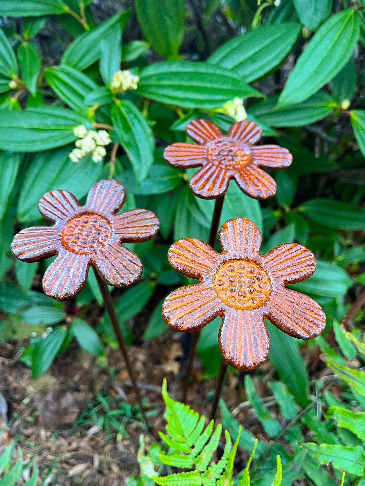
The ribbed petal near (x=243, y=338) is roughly 1in across.
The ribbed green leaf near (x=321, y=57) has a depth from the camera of 12in.
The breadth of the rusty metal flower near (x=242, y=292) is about 3in.
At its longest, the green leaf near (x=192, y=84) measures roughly 4in.
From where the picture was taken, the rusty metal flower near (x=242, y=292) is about 8in away.
